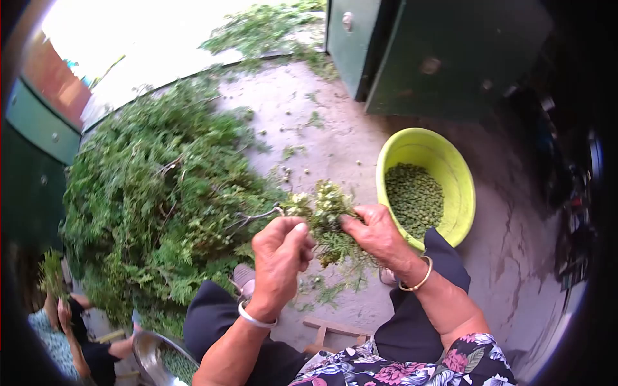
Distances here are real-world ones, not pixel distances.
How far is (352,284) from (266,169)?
55.0 cm

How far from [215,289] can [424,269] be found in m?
0.410

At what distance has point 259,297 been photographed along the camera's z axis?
205 mm

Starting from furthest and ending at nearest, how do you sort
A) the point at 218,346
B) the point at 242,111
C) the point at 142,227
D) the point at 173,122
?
1. the point at 242,111
2. the point at 173,122
3. the point at 142,227
4. the point at 218,346

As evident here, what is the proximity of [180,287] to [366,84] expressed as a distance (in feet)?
3.171

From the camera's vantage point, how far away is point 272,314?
20.8cm

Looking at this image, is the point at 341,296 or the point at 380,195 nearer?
the point at 380,195

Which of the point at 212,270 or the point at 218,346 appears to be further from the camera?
the point at 212,270

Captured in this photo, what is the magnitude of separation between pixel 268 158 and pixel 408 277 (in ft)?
2.200

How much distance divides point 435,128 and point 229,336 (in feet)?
3.855

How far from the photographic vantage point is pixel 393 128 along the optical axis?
2.856ft

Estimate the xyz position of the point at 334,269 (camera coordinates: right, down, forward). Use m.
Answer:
(0.122, 0.299, 0.656)

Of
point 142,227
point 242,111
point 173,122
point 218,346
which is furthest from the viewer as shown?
point 242,111

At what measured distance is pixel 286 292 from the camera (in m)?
0.212

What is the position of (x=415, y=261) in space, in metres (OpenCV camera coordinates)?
(0.154, 0.103, 0.221)

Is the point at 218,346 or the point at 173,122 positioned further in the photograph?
the point at 173,122

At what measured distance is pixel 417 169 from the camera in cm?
78.3

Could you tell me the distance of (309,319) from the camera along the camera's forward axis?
0.595 m

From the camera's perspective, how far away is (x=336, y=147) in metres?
0.814

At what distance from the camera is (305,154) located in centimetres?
79.9

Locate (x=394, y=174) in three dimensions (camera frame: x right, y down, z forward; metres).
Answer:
(0.398, -0.047, 0.774)

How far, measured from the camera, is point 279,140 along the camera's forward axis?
2.641 ft

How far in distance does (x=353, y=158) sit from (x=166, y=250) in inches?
30.85
